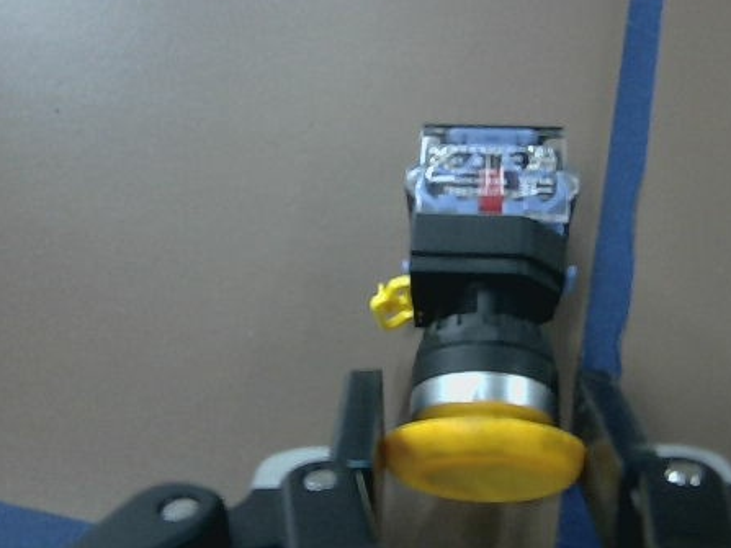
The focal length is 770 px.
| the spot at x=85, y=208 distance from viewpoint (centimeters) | 21 |
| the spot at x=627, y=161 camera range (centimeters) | 20 |
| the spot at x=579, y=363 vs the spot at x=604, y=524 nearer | spot at x=604, y=524 |
